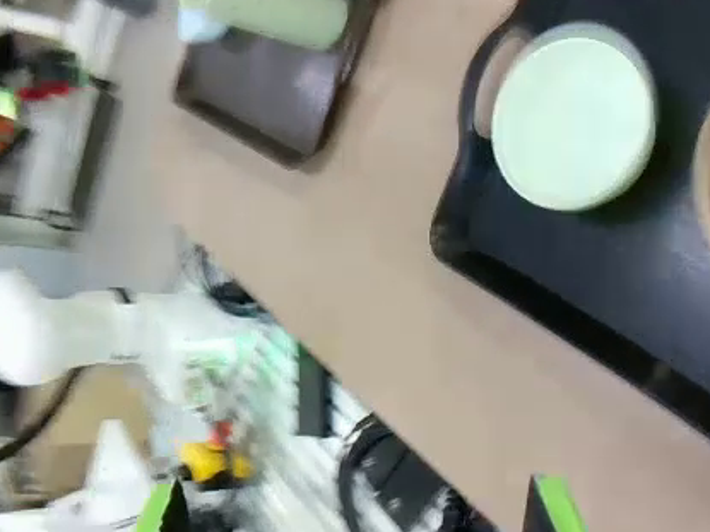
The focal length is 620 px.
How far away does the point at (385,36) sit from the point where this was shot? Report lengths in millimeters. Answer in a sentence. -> The camera sees the point at (385,36) at a depth of 586 millimeters.
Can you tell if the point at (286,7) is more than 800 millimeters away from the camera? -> Nope.
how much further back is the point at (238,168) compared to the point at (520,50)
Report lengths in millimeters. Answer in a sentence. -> Taking the point at (520,50) as the reference, the point at (238,168) is farther away by 299 millimeters.
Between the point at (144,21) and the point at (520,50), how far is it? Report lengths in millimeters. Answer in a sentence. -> The actual distance between the point at (520,50) and the point at (144,21) is close to 3567 millimeters.
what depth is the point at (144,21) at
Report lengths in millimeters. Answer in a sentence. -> The point at (144,21) lies at roughly 3453 millimeters from the camera.
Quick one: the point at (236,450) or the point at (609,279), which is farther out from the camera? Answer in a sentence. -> Of the pair the point at (609,279) and the point at (236,450), the one farther out is the point at (236,450).
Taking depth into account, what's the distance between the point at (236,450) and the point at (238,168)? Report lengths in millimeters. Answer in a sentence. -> The real-world distance between the point at (236,450) and the point at (238,168) is approximately 456 millimeters.
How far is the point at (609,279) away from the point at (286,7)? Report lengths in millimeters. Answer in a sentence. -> The distance of the point at (609,279) from the point at (286,7) is about 391 millimeters.
